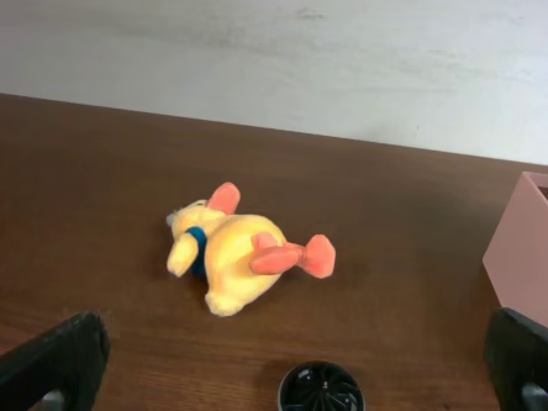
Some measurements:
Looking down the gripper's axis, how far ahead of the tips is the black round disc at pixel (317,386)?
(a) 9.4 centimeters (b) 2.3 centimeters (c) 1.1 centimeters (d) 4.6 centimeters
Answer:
a
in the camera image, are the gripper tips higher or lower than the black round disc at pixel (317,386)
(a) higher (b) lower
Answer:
a
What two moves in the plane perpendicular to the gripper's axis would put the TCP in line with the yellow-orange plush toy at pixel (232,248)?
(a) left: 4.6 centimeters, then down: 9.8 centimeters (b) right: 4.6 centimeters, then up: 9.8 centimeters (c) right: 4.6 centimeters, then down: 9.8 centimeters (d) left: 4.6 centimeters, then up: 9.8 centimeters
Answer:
a
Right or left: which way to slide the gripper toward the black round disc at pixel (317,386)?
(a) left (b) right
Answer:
b
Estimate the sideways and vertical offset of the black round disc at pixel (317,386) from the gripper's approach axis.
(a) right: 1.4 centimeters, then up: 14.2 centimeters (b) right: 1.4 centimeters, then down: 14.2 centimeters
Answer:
b
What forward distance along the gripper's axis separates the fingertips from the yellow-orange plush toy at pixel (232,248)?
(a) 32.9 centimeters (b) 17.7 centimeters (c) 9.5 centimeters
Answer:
b
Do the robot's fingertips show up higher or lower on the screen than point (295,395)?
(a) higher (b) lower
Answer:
a
